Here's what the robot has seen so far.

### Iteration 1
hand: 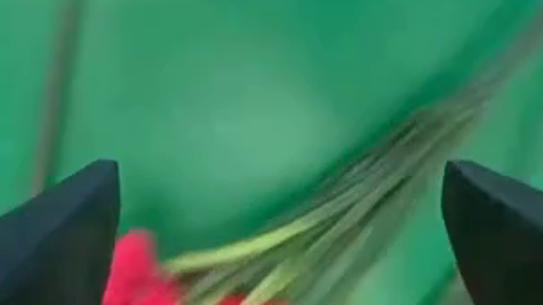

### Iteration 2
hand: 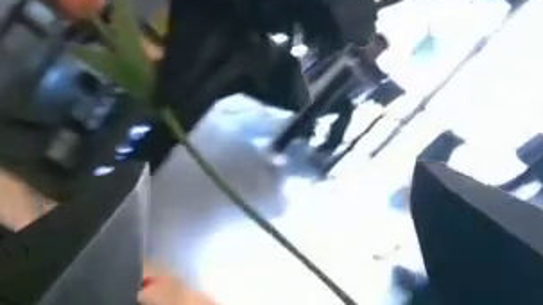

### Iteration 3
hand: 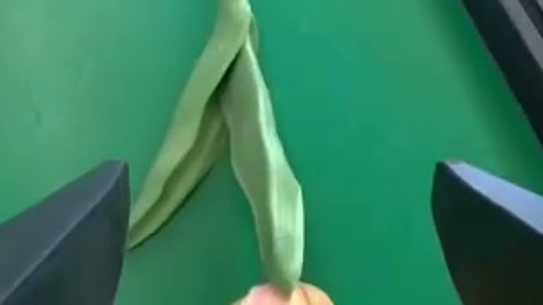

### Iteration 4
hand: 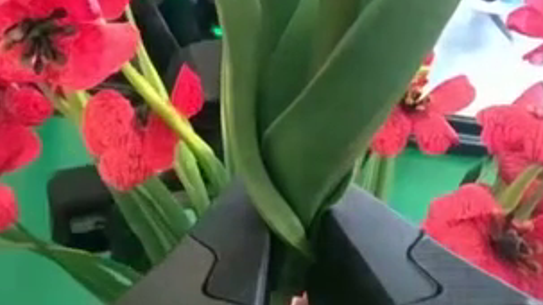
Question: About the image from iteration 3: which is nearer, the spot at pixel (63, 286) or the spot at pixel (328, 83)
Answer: Of the spot at pixel (63, 286) and the spot at pixel (328, 83), the camera is closer to the spot at pixel (63, 286).

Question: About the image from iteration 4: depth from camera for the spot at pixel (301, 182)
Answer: The estimated depth of the spot at pixel (301, 182) from the camera is 8.7 cm.

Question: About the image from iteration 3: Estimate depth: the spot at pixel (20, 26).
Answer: The spot at pixel (20, 26) has a depth from the camera of 20.5 cm.

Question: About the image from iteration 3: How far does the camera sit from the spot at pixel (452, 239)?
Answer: In camera coordinates, the spot at pixel (452, 239) has a depth of 10.4 cm.

